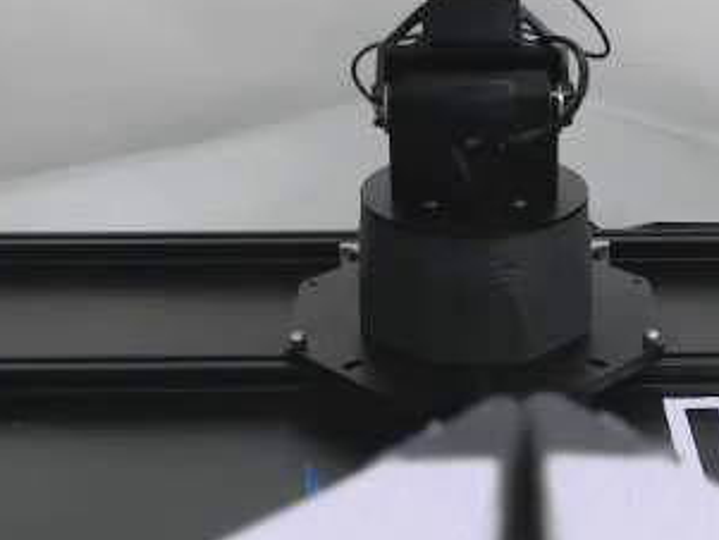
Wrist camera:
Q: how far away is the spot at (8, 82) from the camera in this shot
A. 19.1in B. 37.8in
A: B.
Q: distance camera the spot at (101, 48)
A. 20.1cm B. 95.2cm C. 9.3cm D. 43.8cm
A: B.
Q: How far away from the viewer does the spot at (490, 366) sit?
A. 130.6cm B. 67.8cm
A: B.
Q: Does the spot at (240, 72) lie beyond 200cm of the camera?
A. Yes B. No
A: B.
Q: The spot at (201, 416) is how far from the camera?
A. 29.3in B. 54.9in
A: A.
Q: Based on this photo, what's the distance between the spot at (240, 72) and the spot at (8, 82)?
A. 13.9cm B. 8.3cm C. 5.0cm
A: A.
